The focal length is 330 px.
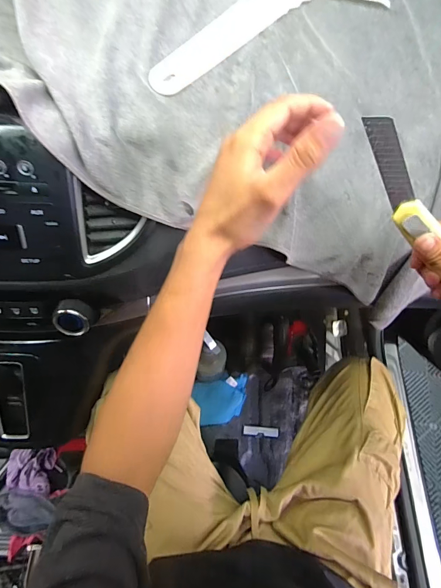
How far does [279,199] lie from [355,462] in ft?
1.539

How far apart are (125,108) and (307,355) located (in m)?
0.809

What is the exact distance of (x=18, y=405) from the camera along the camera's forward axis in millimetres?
458

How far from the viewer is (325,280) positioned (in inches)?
16.01

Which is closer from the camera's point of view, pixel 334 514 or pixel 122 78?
pixel 122 78

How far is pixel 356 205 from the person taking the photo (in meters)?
0.346

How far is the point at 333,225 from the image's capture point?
0.354 metres

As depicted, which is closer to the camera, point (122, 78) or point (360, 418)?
point (122, 78)

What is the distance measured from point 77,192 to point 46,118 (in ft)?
0.213

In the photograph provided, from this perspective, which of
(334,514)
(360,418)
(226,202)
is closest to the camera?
(226,202)

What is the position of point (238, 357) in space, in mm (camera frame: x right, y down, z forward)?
(44, 156, 805)

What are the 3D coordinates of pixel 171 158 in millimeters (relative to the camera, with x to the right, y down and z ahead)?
(-47, -129, 314)

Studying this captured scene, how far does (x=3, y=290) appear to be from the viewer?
0.358m

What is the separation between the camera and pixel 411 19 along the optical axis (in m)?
0.374

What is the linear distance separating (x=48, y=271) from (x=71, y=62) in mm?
210

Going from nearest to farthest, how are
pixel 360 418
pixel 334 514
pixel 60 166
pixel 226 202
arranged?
1. pixel 226 202
2. pixel 60 166
3. pixel 334 514
4. pixel 360 418

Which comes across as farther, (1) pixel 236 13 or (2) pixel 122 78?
(1) pixel 236 13

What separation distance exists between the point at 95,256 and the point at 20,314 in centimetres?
12.0

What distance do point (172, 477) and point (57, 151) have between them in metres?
0.451

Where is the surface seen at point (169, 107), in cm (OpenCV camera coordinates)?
(-4.9, -17.6, 31.0)

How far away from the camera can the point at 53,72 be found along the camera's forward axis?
305 millimetres

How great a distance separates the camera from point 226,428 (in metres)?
0.877

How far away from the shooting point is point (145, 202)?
0.327m
